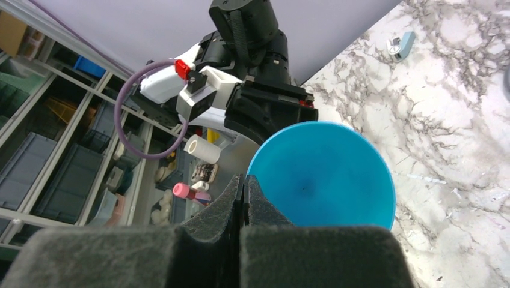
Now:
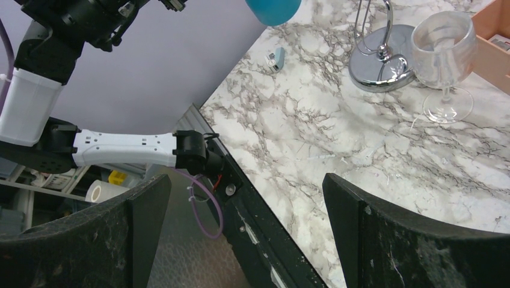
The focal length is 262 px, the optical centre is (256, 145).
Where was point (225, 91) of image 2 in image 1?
[330, 73]
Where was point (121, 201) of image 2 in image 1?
on the gripper
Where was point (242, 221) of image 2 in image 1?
hidden
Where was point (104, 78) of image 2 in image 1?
hidden
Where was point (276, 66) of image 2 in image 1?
[398, 55]
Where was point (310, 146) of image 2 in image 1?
[415, 162]
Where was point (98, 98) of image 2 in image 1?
hidden
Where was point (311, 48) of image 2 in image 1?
[454, 37]
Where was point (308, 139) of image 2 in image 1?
[415, 152]
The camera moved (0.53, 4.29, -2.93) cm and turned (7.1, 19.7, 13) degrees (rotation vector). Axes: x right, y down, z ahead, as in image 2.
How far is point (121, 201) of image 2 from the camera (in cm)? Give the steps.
Same point in image 1: it moves with the camera, so can't triangulate
Depth by eye ≈ 9.9 cm
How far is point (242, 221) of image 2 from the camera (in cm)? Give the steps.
Same point in image 1: hidden, so can't triangulate
Depth by eye ≈ 57.9 cm
